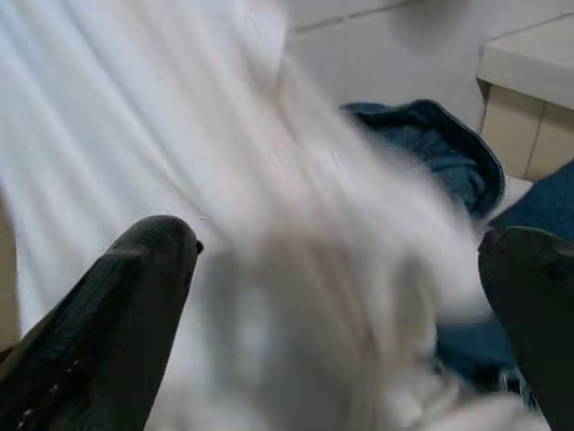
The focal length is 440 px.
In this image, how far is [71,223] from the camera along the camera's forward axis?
17.6 centimetres

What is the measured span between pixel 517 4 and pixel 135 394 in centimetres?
47.1

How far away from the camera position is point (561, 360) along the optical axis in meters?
0.072

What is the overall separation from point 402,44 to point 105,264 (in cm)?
34.0

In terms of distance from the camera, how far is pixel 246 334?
0.165 meters

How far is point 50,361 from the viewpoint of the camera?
0.059 meters

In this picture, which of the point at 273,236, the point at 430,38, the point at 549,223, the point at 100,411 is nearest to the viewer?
the point at 100,411

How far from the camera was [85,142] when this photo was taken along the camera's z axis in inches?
6.59

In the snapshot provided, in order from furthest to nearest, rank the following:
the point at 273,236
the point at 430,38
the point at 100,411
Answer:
1. the point at 430,38
2. the point at 273,236
3. the point at 100,411

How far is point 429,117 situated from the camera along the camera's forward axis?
34.0cm

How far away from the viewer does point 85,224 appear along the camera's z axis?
0.576ft

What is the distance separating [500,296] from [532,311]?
0.012 meters

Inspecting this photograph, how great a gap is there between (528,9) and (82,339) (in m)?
0.491

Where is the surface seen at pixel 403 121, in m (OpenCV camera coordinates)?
(0.093, -0.075, 0.342)

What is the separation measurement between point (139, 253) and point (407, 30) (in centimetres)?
33.7

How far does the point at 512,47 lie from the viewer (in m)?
0.398

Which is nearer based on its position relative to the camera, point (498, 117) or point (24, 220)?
point (24, 220)

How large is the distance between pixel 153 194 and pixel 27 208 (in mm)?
60

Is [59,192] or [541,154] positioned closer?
[59,192]

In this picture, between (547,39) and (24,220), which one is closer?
(24,220)

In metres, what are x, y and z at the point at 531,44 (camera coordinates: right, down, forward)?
(0.236, -0.165, 0.402)

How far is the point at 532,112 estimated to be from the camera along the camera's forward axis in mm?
374

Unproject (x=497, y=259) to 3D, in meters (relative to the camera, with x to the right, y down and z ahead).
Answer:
(0.046, 0.010, 0.094)
